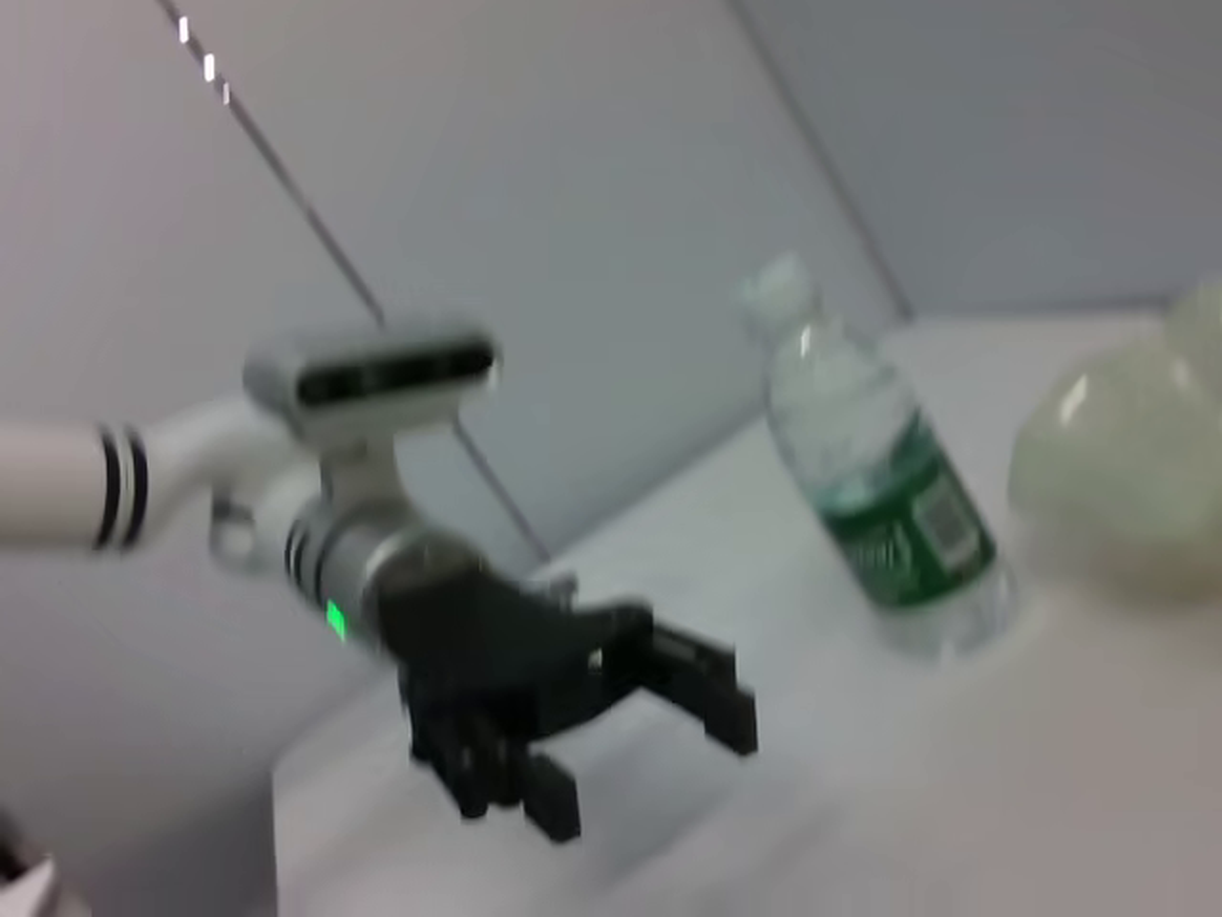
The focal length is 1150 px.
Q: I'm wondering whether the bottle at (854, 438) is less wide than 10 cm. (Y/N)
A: Y
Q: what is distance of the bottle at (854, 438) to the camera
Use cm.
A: 45.1
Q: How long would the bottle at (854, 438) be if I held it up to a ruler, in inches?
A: 6.9
